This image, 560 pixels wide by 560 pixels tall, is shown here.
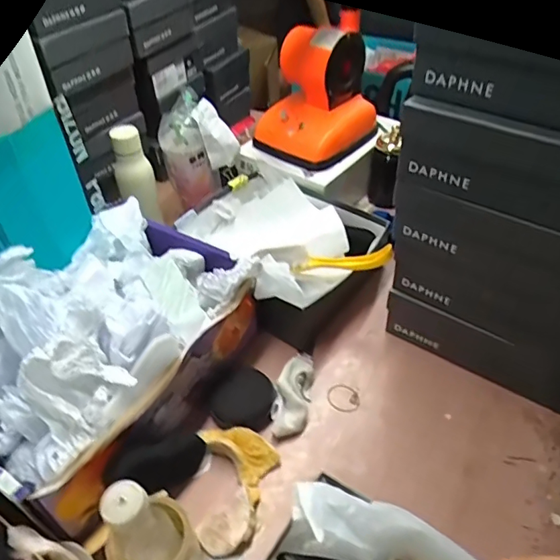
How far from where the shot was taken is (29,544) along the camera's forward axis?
496 mm

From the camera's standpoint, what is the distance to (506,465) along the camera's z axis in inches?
25.40

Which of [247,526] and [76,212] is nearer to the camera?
[247,526]

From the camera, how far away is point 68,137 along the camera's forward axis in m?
0.694

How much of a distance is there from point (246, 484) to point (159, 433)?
0.127 meters

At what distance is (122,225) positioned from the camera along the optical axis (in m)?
0.727

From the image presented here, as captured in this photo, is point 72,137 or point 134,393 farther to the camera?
point 72,137

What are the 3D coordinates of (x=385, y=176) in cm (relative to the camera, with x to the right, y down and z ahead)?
(20.2, -19.7, 96.4)

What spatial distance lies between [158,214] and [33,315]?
37.1 centimetres

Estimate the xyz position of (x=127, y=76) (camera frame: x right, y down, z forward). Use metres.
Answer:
(-0.276, -0.368, 0.911)

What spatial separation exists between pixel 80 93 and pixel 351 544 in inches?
30.43

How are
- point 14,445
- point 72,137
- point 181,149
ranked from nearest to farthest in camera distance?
point 14,445, point 72,137, point 181,149

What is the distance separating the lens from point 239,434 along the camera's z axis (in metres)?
0.650

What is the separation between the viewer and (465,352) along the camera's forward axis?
0.717 meters

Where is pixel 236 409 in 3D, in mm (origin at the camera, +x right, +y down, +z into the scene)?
(-63, 187, 726)

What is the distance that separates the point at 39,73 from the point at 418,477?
691mm

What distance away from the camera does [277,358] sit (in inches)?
30.50

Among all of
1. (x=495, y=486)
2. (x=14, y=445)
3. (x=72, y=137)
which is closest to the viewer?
(x=14, y=445)

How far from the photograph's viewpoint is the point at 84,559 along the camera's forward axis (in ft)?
1.725

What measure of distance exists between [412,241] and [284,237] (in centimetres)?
34.7

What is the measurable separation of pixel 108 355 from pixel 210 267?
21.6 cm

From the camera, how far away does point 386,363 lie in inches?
30.12
